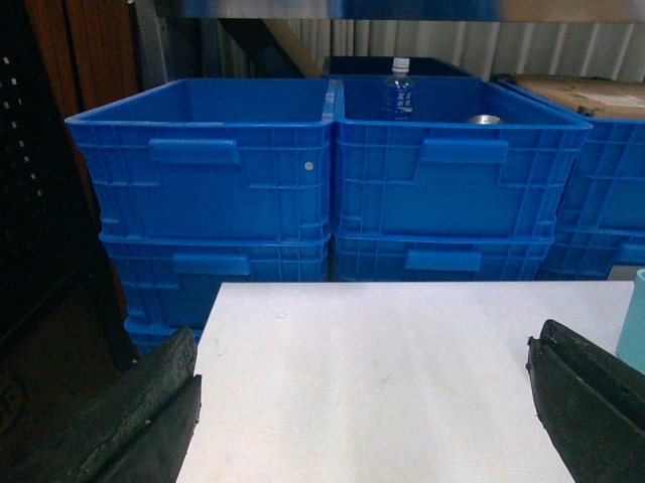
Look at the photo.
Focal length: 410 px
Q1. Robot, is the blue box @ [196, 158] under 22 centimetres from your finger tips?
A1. Nope.

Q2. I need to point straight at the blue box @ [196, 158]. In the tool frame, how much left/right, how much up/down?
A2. Left 15.9 centimetres / down 7.4 centimetres.

